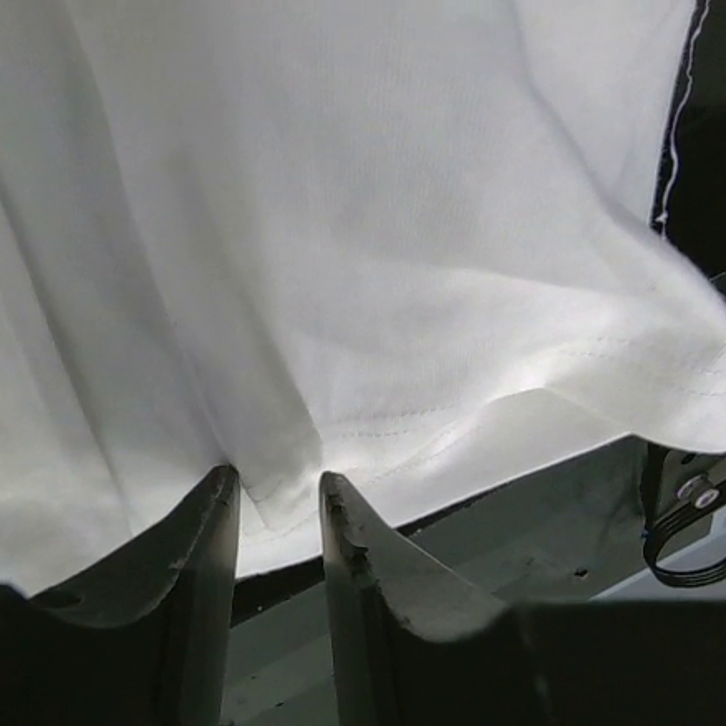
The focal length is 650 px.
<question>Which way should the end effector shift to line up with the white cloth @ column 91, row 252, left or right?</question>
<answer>Aligning the TCP with the white cloth requires a shift to the left.</answer>
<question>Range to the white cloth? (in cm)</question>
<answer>The distance from the camera to the white cloth is 10.9cm.</answer>
